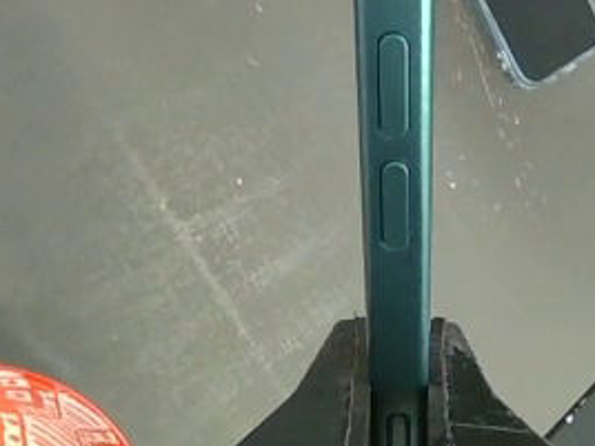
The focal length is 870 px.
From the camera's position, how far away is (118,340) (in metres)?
0.345

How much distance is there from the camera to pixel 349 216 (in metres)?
0.396

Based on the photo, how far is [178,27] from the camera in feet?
1.218

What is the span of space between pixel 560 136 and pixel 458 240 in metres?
0.092

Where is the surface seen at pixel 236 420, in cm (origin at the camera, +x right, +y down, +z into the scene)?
(-2.4, 8.1, 36.1)

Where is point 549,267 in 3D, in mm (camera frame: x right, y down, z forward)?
(133, 23, 445)

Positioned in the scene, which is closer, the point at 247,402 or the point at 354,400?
the point at 354,400

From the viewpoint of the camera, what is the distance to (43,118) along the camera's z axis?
1.126 feet

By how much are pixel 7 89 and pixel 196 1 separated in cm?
8.7

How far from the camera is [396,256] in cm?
10.3

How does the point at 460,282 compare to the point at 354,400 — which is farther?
the point at 460,282

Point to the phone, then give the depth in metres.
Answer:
(391, 32), 0.088 metres

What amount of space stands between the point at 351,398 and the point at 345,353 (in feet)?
0.062

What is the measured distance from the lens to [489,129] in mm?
438

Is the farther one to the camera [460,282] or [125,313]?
[460,282]

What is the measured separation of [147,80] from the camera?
1.190ft

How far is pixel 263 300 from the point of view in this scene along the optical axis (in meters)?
0.373

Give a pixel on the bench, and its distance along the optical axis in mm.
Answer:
(12, 76), 340 mm

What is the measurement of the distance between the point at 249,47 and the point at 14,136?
106mm
